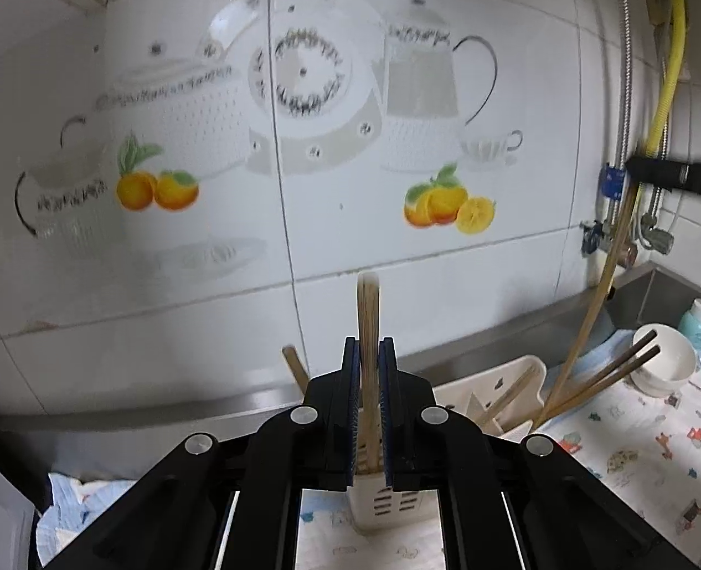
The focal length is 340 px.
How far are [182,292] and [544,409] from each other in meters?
0.326

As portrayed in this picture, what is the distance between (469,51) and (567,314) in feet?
1.155

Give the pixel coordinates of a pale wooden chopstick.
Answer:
[367, 313]

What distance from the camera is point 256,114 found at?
8.25 inches

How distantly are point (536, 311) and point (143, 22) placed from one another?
50.7cm

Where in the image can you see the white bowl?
[666,363]

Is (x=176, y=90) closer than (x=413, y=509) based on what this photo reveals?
Yes

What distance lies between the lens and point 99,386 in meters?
0.262

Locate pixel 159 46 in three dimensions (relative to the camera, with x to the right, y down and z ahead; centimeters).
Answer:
(-13.5, -15.9, 16.3)

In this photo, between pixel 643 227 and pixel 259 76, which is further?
pixel 643 227

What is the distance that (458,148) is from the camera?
0.265 meters

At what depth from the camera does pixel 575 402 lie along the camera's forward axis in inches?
9.24

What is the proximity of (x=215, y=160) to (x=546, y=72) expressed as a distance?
0.320m

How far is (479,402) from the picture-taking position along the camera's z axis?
28.0cm

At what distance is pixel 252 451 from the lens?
0.221 ft

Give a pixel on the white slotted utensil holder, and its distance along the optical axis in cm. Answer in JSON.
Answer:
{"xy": [483, 391], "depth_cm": 28.4}

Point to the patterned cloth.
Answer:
(687, 457)

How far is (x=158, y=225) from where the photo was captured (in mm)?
222

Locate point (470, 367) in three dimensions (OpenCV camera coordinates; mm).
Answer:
(136, 96, 368)

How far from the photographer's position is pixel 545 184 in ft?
1.024

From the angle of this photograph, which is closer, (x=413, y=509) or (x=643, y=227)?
(x=413, y=509)
